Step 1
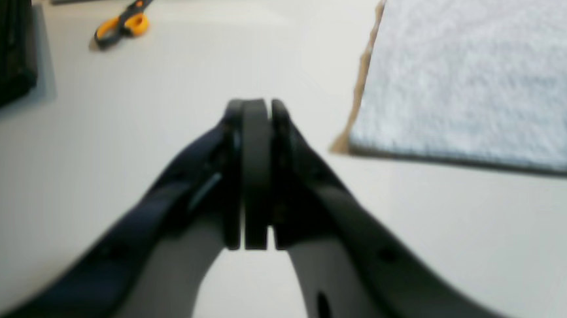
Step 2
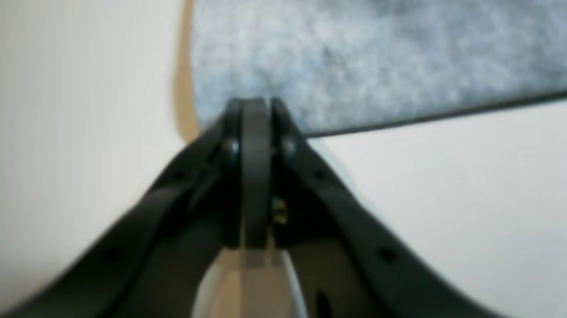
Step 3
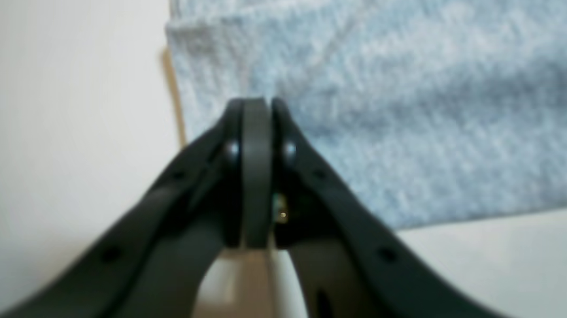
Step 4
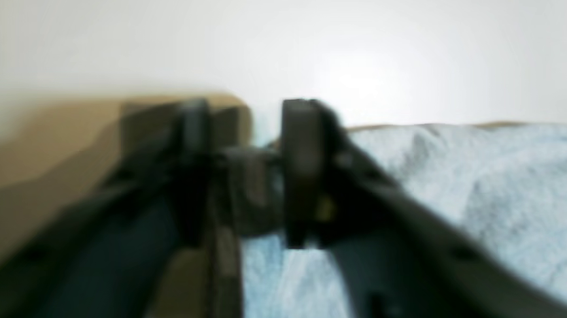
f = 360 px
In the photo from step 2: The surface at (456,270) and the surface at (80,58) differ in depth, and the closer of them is the surface at (456,270).
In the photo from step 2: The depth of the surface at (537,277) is 9.7 cm.
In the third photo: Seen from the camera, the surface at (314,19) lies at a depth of 13.7 cm.
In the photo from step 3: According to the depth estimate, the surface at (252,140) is 9.9 cm from the camera.
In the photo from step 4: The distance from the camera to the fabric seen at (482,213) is 15.8 cm.
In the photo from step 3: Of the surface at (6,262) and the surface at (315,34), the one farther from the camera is the surface at (6,262).
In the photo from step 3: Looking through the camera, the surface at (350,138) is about 13.8 cm away.
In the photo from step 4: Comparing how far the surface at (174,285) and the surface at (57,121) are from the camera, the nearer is the surface at (57,121).
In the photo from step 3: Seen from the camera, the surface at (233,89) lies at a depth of 14.1 cm.
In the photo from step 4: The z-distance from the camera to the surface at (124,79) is 10.8 cm.
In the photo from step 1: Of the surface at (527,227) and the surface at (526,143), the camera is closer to the surface at (527,227).
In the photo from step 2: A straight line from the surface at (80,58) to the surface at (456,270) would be 17.9 cm long.
